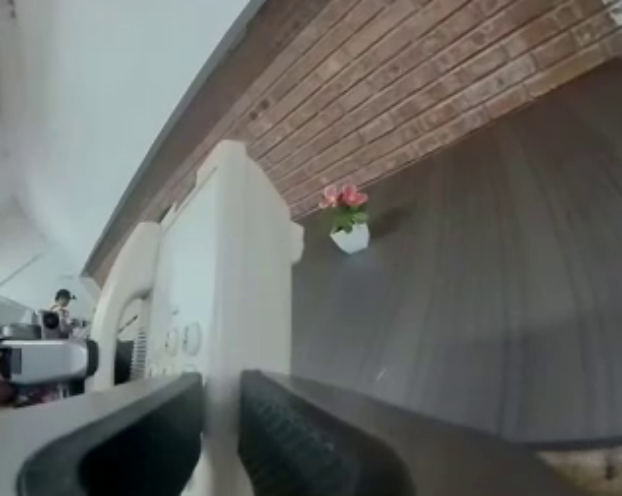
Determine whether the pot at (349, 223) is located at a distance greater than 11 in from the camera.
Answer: yes
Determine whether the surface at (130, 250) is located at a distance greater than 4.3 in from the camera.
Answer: yes
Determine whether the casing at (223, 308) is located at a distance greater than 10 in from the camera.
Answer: no
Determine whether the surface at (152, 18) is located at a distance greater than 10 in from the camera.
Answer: yes
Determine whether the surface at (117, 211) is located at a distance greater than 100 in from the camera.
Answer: no
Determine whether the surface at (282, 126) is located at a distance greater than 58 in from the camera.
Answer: no
